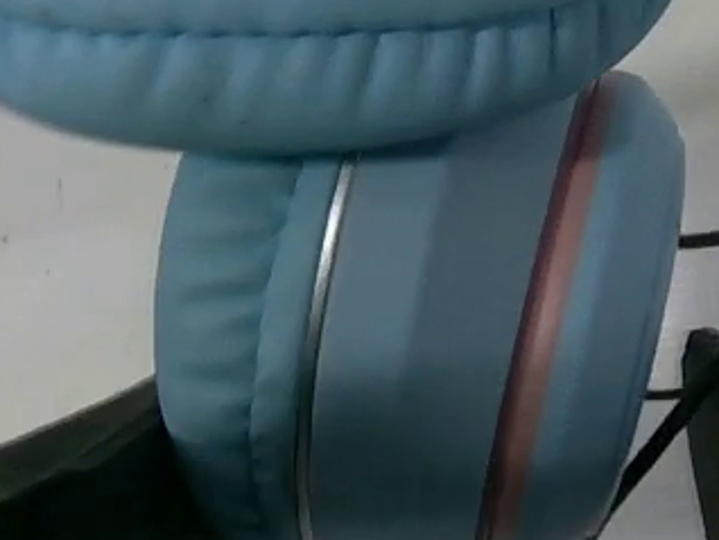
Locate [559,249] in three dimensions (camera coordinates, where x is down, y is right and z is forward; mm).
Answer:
(-2, 22, 96)

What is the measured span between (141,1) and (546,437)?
2.37 inches

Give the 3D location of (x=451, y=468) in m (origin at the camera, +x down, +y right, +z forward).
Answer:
(0.022, 0.010, 0.100)

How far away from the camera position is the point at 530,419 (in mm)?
97

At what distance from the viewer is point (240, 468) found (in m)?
0.105

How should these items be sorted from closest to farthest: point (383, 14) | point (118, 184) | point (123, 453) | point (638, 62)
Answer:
point (383, 14), point (123, 453), point (638, 62), point (118, 184)

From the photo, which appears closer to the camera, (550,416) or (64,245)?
(550,416)

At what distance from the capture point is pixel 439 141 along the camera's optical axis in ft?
0.306

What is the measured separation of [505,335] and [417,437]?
0.59 inches

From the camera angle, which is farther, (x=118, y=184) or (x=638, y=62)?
(x=118, y=184)

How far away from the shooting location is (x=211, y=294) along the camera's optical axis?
10.0cm

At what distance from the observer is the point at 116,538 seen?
9.8cm

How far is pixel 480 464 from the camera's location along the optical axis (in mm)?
100

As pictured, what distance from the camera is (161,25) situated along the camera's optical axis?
8.1cm

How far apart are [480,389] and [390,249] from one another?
18mm

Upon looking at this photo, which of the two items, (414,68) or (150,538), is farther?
(150,538)

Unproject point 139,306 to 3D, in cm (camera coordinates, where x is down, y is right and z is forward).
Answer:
(1.6, -10.0, 43.5)

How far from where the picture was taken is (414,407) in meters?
0.098

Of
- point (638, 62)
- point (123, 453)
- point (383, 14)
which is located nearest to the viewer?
point (383, 14)

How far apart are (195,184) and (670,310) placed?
0.253 metres

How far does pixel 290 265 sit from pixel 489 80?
3.0cm

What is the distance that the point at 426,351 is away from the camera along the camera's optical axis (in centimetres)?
9.6

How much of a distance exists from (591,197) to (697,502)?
0.815ft
